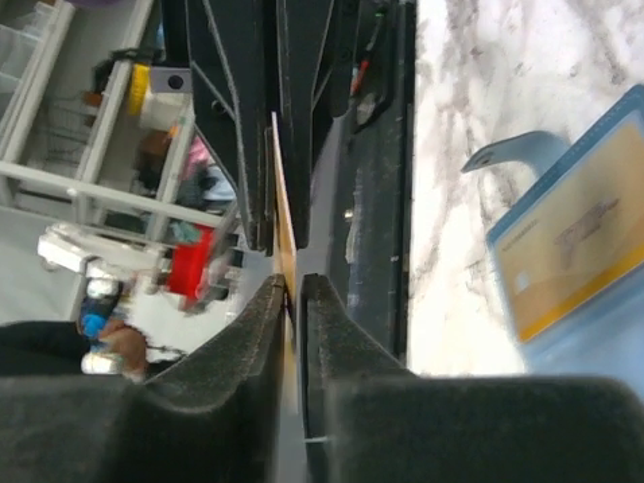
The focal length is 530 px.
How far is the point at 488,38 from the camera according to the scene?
1.081 ft

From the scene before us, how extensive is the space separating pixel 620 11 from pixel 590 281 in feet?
0.412

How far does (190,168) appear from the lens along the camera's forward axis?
224.3 cm

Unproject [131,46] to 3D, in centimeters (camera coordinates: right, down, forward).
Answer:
(-86.7, -88.8, 234.9)

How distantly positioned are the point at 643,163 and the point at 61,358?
4.329 feet

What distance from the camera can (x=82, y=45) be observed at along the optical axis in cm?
237.7

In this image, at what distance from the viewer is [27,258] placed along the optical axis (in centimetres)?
248.4

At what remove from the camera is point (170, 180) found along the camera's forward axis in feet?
7.196

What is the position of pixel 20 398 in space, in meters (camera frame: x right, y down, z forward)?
(-0.019, 0.010, 0.034)

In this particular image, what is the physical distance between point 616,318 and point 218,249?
35.25 inches

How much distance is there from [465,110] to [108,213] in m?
2.445

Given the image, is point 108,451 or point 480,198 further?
point 480,198

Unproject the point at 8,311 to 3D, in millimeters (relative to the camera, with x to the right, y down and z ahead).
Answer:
(-1434, 319, 2413)

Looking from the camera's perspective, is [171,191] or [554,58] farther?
[171,191]

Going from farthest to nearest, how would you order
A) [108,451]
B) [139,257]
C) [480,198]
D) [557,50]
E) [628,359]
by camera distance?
[139,257] → [480,198] → [557,50] → [628,359] → [108,451]

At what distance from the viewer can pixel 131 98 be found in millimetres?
2284

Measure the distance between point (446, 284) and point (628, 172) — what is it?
0.444 ft

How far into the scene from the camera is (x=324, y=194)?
1.847 ft

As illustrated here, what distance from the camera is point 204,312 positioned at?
1.206 m

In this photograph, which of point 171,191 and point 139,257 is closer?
point 139,257

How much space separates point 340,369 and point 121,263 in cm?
116.6

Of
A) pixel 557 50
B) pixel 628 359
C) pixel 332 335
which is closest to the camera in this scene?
pixel 332 335

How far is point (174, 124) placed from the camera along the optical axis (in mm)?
2368
